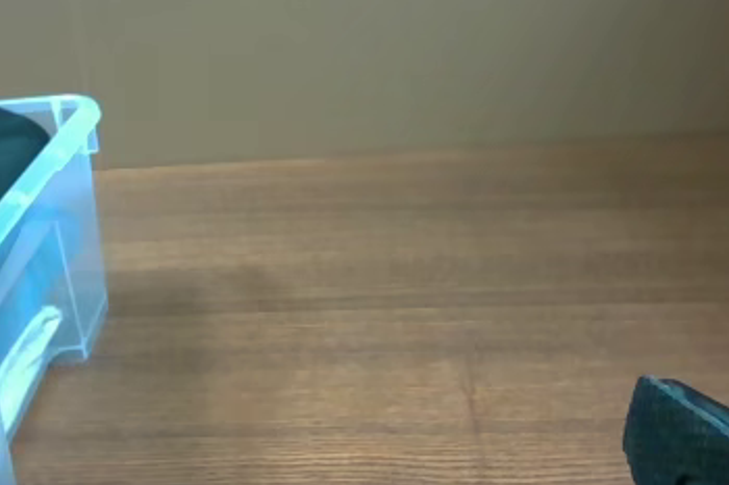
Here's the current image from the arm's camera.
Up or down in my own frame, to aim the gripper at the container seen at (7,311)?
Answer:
Down.
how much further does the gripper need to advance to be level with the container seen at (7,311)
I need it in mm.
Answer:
175 mm.
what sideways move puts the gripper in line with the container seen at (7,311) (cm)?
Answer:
14.2 cm left.
